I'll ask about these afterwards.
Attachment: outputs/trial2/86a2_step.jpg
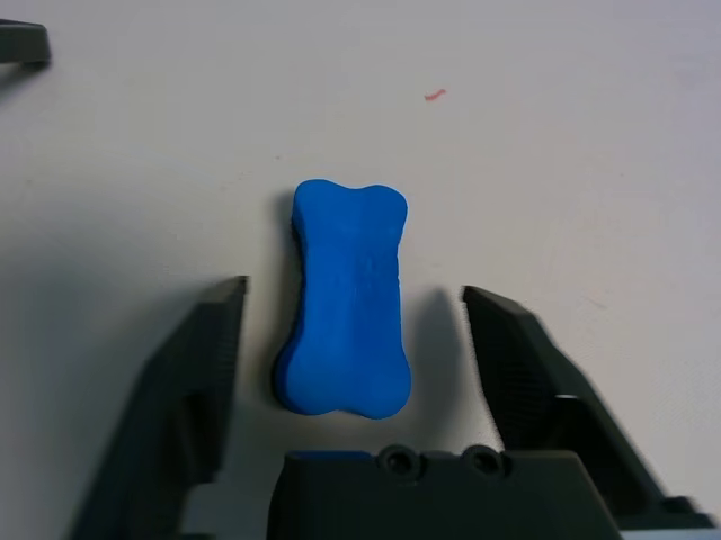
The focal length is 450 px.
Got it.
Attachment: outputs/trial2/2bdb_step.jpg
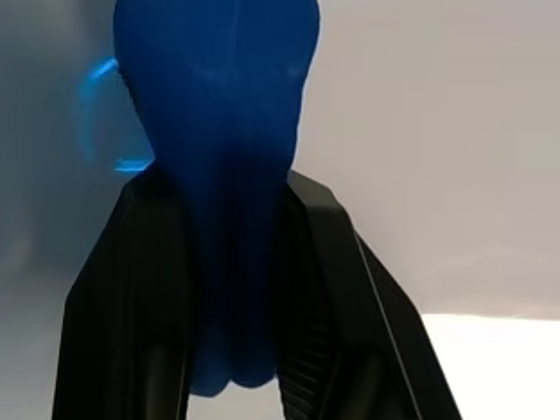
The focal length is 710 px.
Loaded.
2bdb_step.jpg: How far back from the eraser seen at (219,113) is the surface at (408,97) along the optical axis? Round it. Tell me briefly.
0.04 metres, approximately.
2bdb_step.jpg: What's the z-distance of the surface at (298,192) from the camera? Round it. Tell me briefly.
0.12 metres, roughly.
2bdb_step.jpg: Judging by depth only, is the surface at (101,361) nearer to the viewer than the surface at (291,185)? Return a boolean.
True
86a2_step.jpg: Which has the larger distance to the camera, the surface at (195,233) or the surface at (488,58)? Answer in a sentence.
It would be the surface at (488,58).
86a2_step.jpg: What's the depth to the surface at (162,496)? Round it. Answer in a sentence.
The depth is 0.07 metres.
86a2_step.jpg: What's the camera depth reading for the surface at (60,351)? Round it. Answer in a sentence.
I'd say 0.13 metres.
